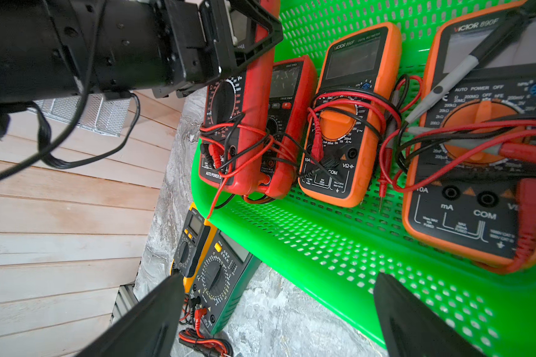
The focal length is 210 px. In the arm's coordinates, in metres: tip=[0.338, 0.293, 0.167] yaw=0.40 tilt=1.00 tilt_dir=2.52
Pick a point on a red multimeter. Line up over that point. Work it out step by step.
Red multimeter: at (253, 121)
Where the gripper would land: (341, 274)
Offset right in the picture ≈ -0.056 m
Offset up in the picture ≈ 0.115 m
Picture right, in the arm's axes = (cos(yaw), sin(yaw)) = (cos(0.40), sin(0.40)) = (0.921, 0.389)
Picture up, in the arm's axes = (-sin(yaw), cos(yaw)) = (-0.389, 0.921)
Move = offset right × picture right + offset up × picture up = -0.056 × (0.921, 0.389) + 0.115 × (-0.389, 0.921) = (-0.096, 0.084) m
Goal = tip + move = (0.338, 0.293) + (-0.096, 0.084) = (0.242, 0.377) m
Length of the move = √((-0.096)² + 0.084²) = 0.128 m
Lined up before the move (within 0.02 m)? 0.128 ≥ 0.02, so no
